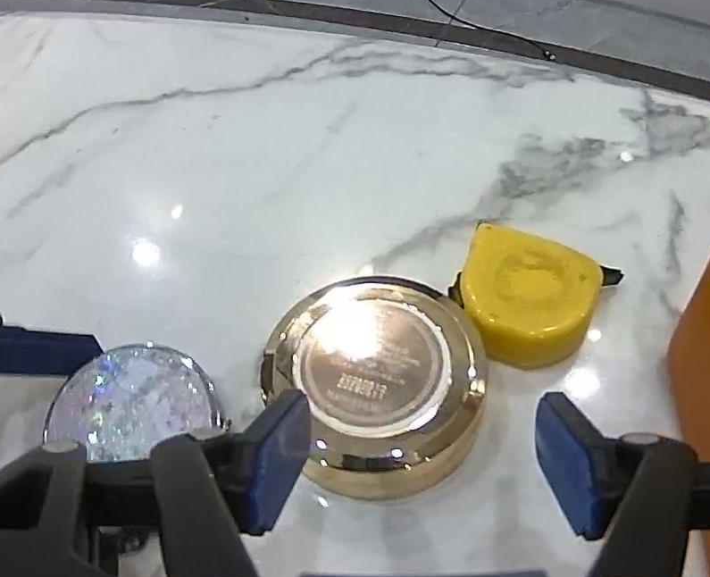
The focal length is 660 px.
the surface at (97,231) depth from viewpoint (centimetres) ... 30.0
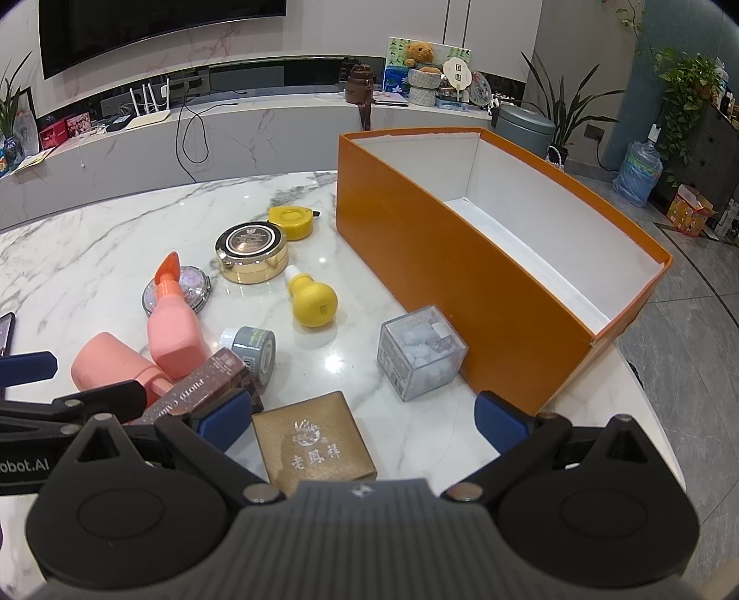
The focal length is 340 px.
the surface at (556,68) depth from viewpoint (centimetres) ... 126.7
